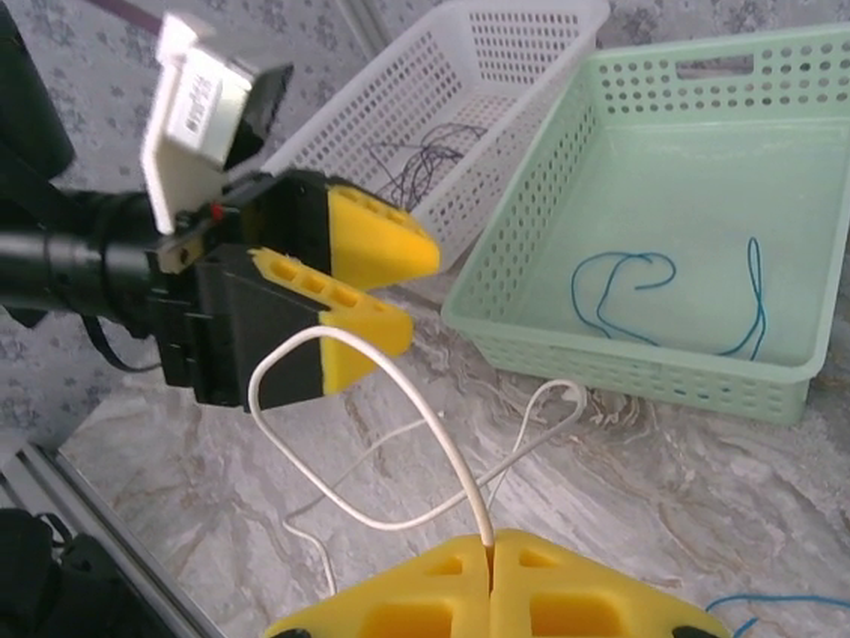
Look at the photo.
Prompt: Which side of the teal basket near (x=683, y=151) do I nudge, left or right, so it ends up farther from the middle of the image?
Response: Left.

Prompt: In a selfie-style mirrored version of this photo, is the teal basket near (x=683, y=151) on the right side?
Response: No.

